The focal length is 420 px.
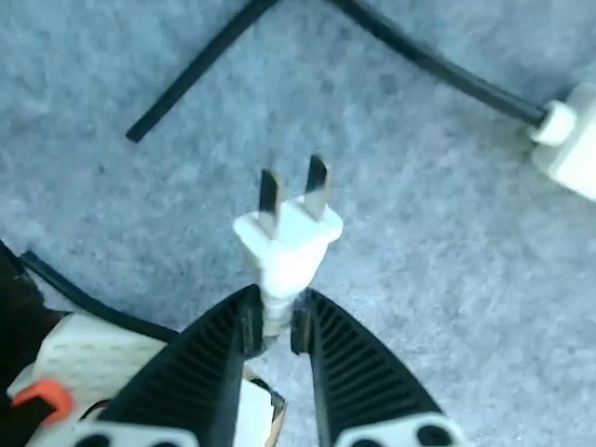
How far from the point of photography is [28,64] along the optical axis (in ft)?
0.419

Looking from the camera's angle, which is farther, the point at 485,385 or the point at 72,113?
the point at 485,385

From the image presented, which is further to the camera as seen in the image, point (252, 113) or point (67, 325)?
point (67, 325)

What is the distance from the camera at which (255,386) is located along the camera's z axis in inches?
5.51

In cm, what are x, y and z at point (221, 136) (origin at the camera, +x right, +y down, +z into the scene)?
(-2.8, -2.8, 13.6)

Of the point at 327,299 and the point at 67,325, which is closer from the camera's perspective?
the point at 327,299

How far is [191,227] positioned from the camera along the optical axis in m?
0.151

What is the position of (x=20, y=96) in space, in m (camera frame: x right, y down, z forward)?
(-0.091, -0.040, 0.132)

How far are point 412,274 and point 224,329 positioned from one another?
0.079 meters

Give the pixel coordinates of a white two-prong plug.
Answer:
[287, 237]

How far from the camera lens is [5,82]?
0.130 metres

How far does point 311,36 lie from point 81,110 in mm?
76

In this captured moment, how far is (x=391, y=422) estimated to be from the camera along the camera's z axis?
0.079m

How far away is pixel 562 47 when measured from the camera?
12.2 centimetres

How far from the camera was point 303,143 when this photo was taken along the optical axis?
0.136 meters

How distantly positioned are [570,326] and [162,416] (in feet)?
0.512

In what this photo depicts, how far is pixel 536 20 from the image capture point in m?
0.119

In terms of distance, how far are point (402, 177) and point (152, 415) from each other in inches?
3.95
